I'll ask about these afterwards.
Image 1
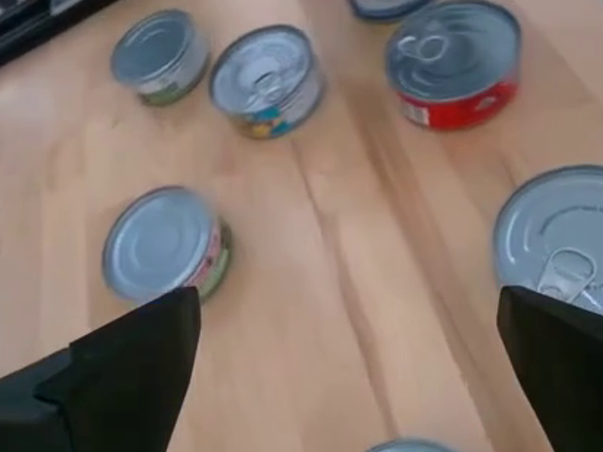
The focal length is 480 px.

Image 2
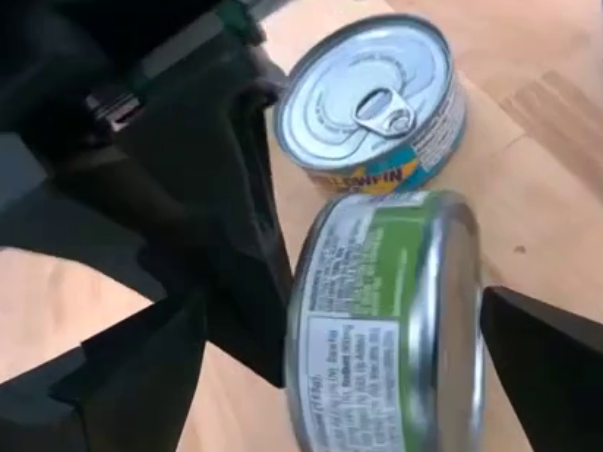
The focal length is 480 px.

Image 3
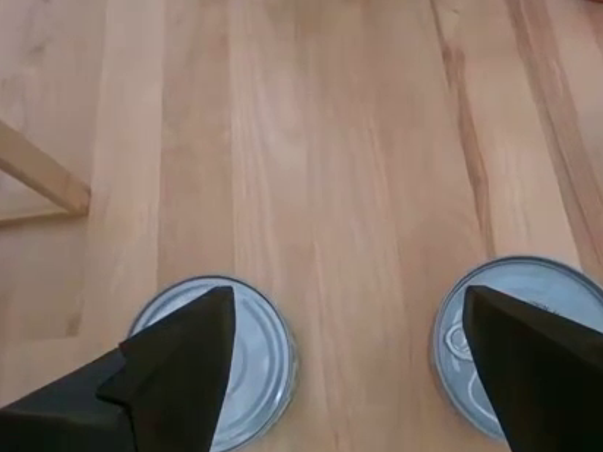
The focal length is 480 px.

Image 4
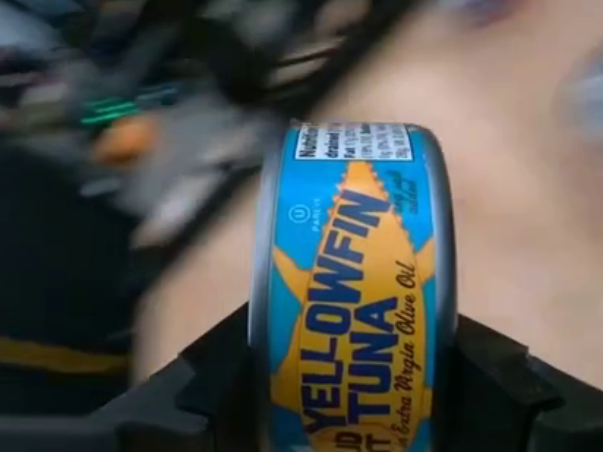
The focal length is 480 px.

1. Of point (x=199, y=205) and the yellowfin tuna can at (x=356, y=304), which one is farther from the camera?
point (x=199, y=205)
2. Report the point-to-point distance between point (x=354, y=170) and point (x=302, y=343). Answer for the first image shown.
12.2cm
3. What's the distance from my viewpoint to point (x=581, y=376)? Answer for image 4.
25.4cm
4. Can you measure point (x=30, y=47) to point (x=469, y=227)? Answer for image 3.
34.0cm
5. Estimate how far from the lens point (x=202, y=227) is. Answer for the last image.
68.9cm
